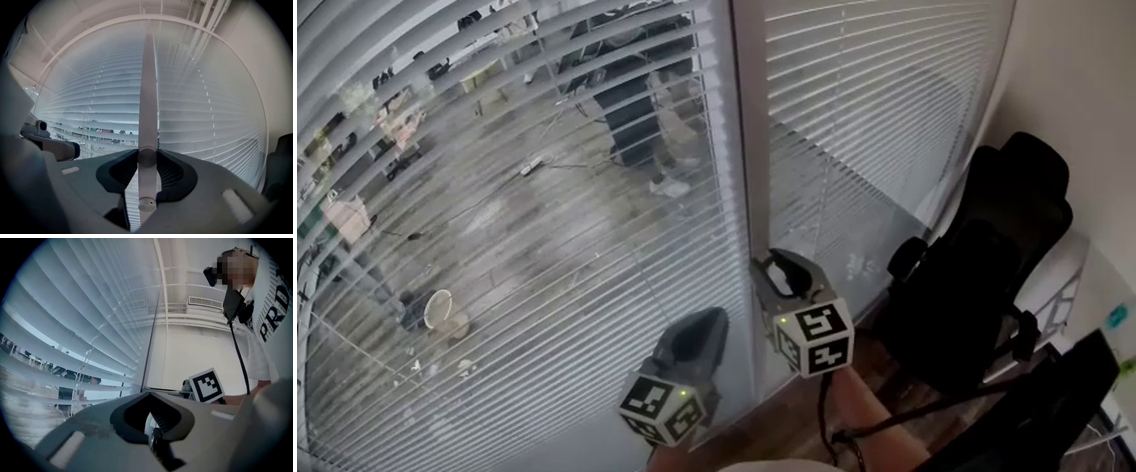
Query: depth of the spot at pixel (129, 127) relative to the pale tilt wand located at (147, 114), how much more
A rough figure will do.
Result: 49 millimeters
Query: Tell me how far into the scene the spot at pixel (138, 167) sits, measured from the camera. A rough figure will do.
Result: 95 millimeters
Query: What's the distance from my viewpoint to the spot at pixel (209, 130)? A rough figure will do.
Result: 142 millimeters
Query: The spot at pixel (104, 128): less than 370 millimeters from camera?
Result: yes
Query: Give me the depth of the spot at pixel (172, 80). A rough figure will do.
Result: 175 millimeters
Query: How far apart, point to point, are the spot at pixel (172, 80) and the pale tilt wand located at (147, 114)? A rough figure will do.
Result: 138 millimeters
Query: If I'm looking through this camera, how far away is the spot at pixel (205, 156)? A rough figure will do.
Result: 131 millimeters
